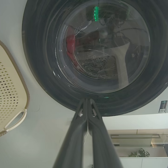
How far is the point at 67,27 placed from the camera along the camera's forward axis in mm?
353

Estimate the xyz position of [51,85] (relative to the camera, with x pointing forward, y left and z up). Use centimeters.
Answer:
(40.5, 11.5, -0.6)

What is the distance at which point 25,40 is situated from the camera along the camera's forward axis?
0.325 meters

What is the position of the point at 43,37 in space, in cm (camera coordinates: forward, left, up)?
(34.0, 11.8, 13.7)

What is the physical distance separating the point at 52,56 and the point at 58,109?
0.804ft

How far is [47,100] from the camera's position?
19.19 inches

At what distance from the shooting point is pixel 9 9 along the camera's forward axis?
0.323m

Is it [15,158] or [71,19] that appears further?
[15,158]

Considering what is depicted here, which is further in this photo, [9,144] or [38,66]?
[9,144]

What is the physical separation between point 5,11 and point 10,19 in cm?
2.3

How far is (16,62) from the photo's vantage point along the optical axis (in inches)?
16.08

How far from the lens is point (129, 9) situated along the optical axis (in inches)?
12.19

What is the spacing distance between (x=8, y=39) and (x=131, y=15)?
38.0cm

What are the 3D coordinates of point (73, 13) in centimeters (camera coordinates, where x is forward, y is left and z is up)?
(33.0, 3.1, 20.0)

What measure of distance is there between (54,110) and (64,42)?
302 millimetres

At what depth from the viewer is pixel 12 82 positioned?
424mm

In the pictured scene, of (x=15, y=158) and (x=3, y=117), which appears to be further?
(x=15, y=158)

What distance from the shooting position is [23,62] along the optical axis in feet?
1.333

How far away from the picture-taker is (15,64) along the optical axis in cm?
40.5

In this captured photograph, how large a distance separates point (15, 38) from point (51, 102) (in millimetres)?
268

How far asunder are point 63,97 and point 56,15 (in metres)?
0.263
